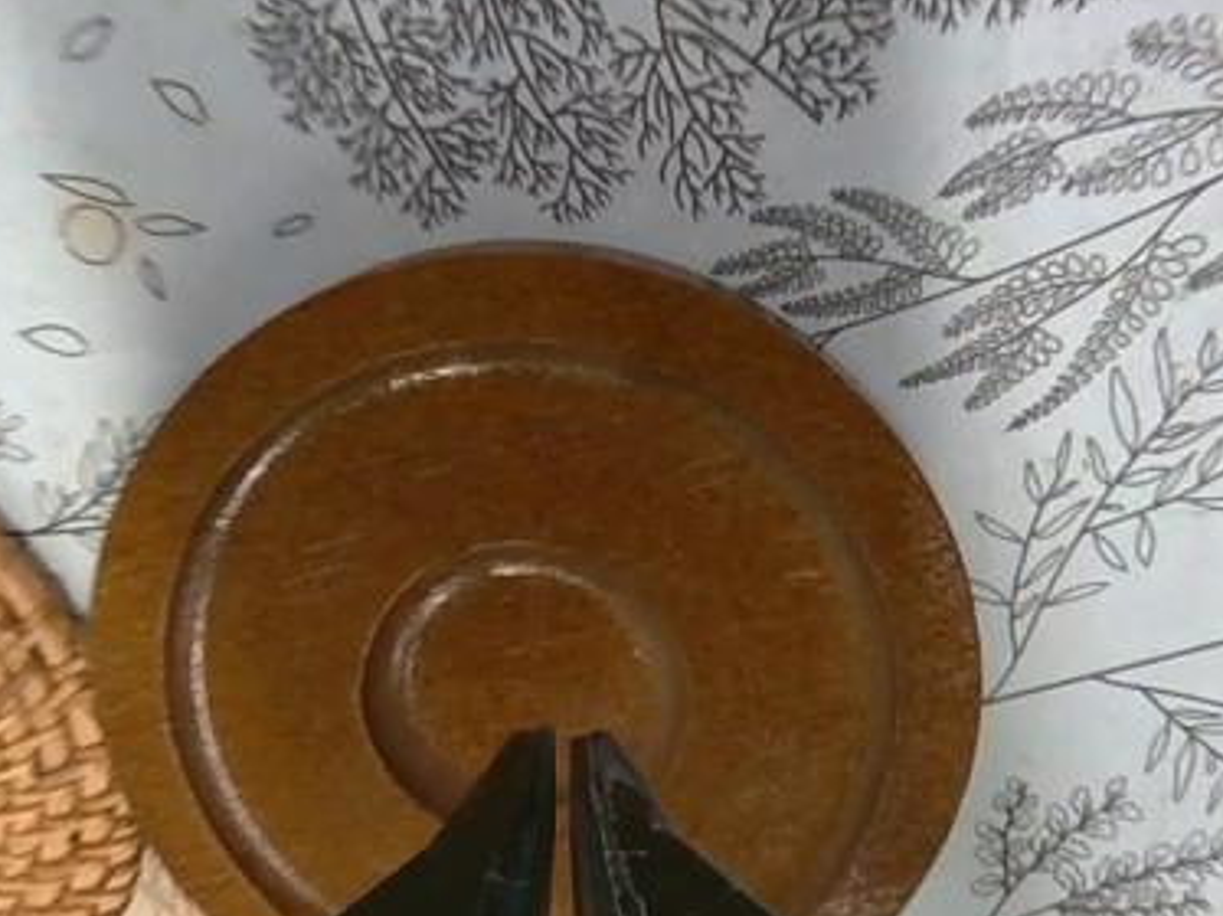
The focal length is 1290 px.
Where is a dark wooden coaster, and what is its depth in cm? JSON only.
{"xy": [508, 489], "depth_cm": 15.1}
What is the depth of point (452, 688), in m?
0.161
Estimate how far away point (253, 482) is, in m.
0.153
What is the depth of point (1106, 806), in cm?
16.8
